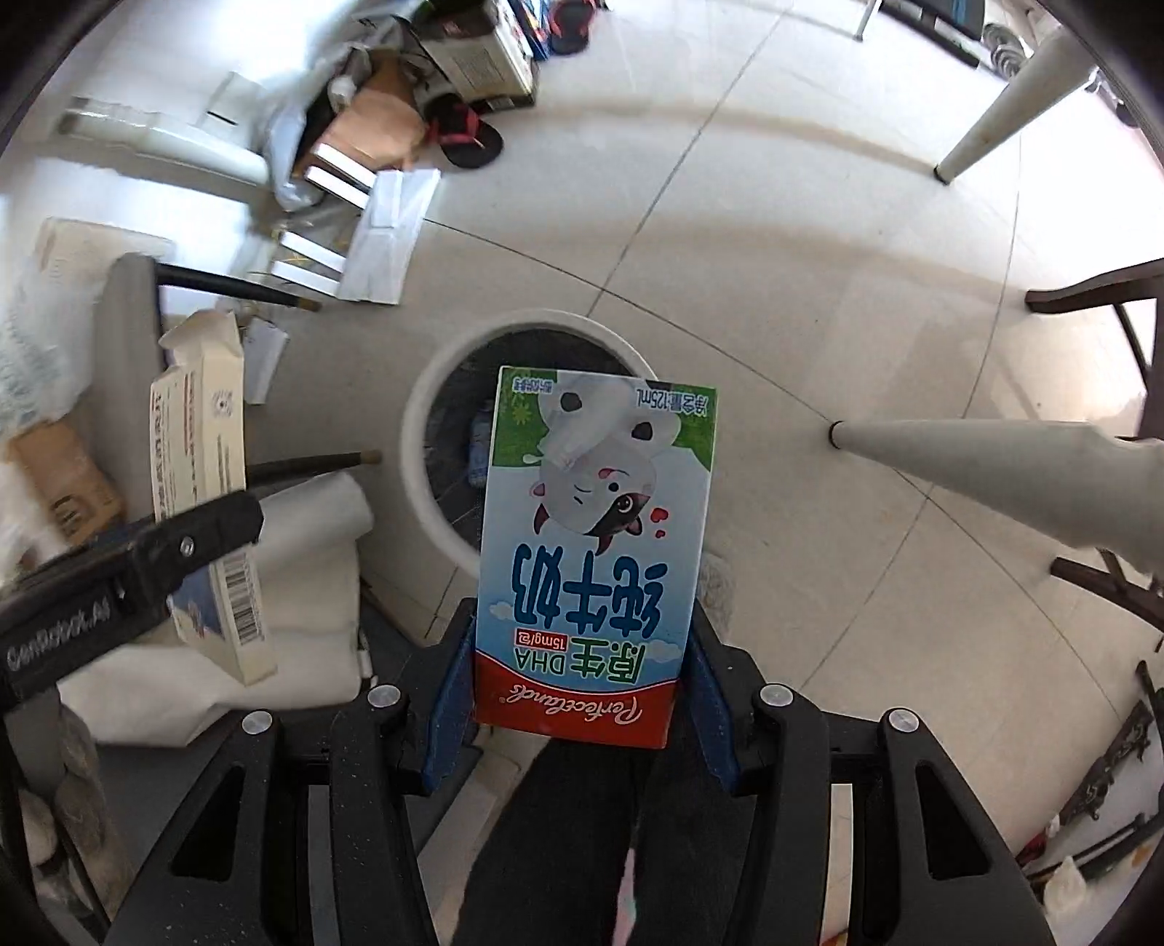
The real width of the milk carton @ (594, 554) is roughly five centimetres.
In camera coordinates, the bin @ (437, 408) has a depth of forty-one centimetres.
